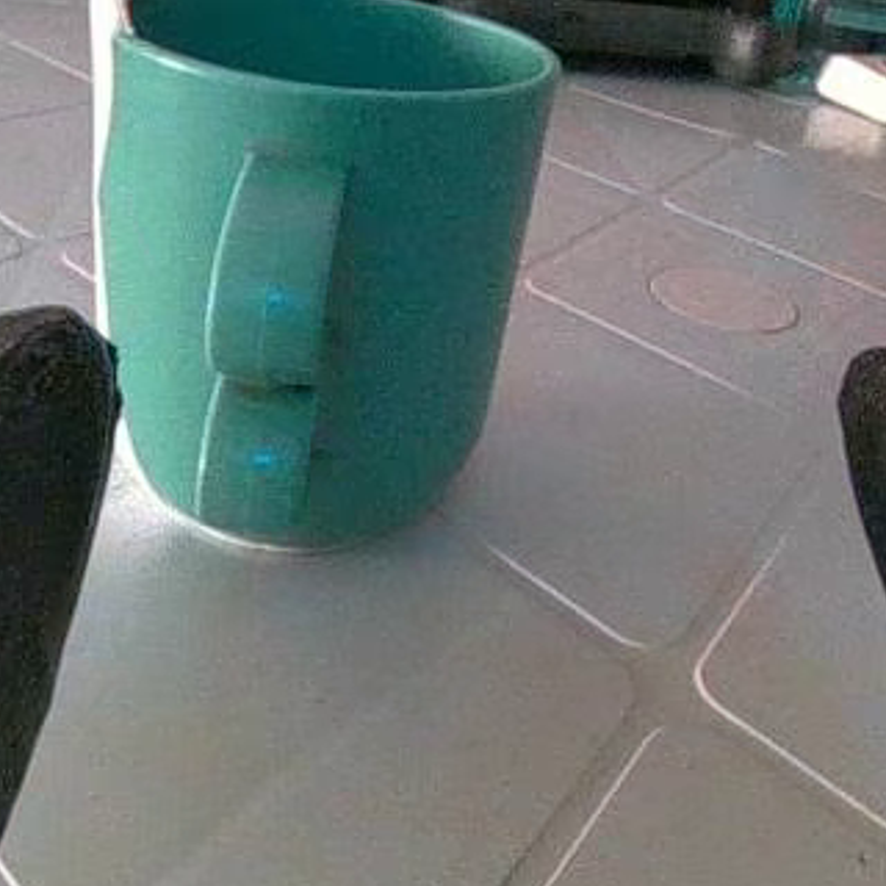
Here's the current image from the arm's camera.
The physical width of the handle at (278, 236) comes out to 16 mm.
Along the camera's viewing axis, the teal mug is 166 mm out.
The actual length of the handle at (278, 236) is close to 57 mm.
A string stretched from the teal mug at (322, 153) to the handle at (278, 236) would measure 15 mm.
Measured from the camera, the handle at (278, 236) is 161 mm away.
